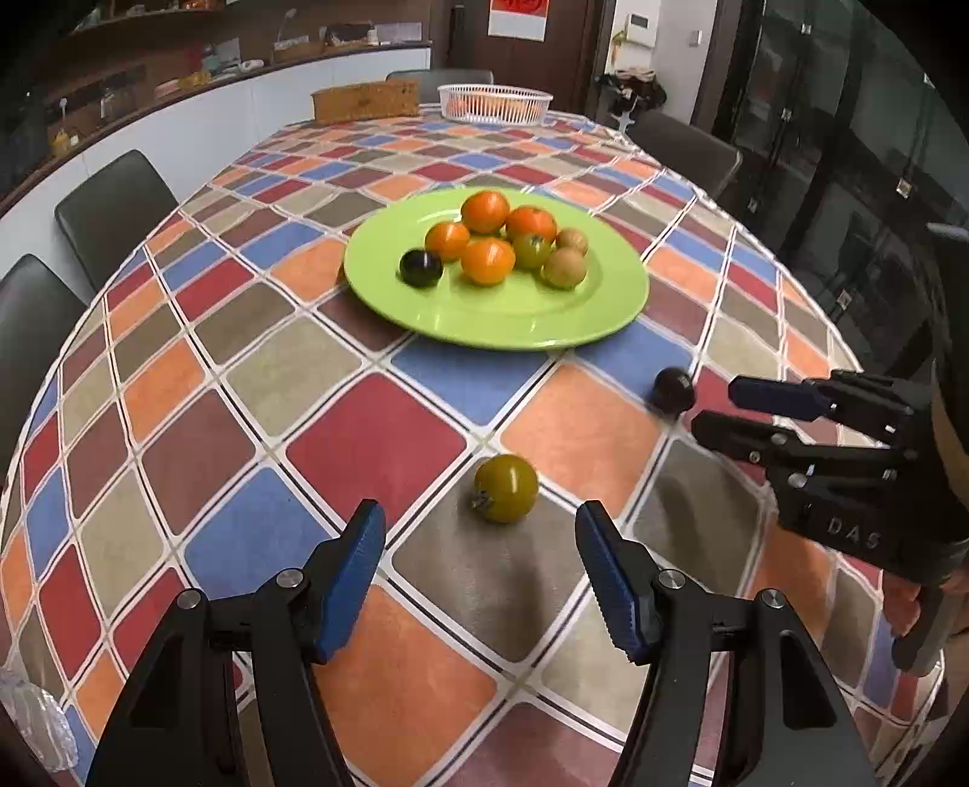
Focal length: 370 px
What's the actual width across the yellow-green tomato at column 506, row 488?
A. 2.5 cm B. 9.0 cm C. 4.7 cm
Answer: A. 2.5 cm
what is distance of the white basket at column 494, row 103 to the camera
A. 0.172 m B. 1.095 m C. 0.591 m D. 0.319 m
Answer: C. 0.591 m
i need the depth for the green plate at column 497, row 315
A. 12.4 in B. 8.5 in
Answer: B. 8.5 in
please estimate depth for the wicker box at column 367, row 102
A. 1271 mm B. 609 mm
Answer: B. 609 mm
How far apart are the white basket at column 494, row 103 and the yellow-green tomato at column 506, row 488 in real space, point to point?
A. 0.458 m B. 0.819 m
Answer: B. 0.819 m
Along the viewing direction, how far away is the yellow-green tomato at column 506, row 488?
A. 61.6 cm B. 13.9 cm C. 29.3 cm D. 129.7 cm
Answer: B. 13.9 cm
